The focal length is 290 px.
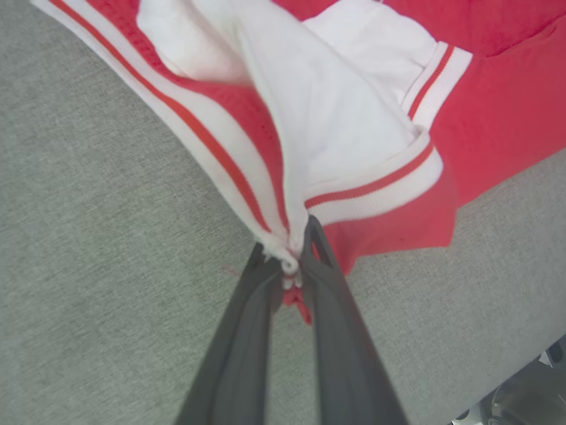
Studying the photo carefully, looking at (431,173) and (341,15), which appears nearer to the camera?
(431,173)

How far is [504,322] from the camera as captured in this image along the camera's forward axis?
0.170 meters

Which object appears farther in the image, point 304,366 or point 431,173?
point 304,366

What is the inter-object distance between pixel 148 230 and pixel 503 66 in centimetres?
20.8

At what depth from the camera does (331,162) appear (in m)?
0.117

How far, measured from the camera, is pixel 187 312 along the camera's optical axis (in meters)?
0.143

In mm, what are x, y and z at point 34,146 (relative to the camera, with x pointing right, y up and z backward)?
(-115, 31, -136)

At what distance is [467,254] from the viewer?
15.8 centimetres

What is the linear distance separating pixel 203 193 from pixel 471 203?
0.480 feet

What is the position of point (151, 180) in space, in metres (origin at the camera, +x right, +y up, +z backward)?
(-0.062, 0.015, -0.139)

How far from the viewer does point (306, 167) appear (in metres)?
0.116

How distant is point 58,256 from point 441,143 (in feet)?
0.647

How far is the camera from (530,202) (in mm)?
161

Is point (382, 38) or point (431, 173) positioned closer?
point (431, 173)

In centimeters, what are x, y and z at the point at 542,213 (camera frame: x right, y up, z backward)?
(16.2, -0.1, -16.3)

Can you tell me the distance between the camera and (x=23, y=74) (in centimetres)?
13.6

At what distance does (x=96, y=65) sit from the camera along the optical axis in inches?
5.41

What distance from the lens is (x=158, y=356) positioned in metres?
0.142

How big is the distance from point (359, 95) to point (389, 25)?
59 mm

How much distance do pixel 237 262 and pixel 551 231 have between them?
19.5 cm

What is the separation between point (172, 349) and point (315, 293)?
102 mm
